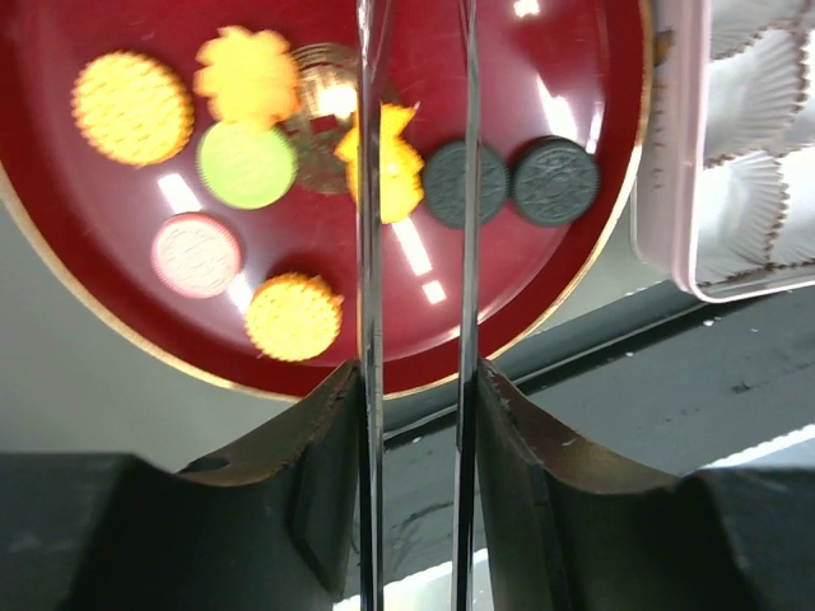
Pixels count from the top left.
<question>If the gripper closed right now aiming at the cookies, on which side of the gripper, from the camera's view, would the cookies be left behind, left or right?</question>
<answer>Left.</answer>
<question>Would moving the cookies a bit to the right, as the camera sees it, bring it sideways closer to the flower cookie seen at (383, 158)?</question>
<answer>Yes.</answer>
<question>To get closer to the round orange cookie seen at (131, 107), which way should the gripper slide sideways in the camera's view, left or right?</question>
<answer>Left.</answer>
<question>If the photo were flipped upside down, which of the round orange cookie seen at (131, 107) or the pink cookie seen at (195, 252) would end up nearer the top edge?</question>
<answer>The pink cookie.</answer>
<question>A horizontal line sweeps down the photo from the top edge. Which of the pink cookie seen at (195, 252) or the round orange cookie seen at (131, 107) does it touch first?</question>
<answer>The round orange cookie.</answer>
